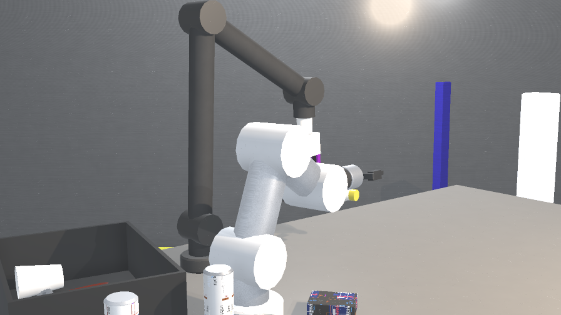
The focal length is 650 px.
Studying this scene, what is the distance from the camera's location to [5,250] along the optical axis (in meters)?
1.406

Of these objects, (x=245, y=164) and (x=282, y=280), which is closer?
(x=245, y=164)

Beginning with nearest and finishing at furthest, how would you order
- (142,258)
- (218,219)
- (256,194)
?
(256,194) → (142,258) → (218,219)

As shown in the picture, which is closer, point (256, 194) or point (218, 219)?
point (256, 194)

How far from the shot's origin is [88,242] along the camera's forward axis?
4.878 feet

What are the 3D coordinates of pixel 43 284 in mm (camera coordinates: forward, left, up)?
(1360, 494, -264)

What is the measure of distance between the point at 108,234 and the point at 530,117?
1518 millimetres

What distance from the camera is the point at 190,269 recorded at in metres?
1.520

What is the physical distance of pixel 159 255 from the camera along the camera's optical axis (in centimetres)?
129.6

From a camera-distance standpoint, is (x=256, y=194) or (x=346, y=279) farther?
(x=346, y=279)

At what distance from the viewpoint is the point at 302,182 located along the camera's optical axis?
134.4cm

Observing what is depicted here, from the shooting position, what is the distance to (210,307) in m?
1.145

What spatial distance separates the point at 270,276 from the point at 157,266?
24.4 cm

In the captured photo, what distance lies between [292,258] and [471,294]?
0.449 m

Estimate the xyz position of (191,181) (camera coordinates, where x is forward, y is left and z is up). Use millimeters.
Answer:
(1512, 205, -56)

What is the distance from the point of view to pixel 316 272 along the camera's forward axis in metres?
1.524

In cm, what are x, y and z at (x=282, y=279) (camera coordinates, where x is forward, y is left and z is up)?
(148.1, -0.4, -27.6)

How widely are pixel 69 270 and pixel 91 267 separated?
0.160ft

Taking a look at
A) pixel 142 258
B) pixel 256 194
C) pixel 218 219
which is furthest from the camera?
pixel 218 219

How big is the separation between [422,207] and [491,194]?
1.094ft

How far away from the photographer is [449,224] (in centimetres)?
192.1

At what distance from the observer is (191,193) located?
151.7 centimetres

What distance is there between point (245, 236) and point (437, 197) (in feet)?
3.901
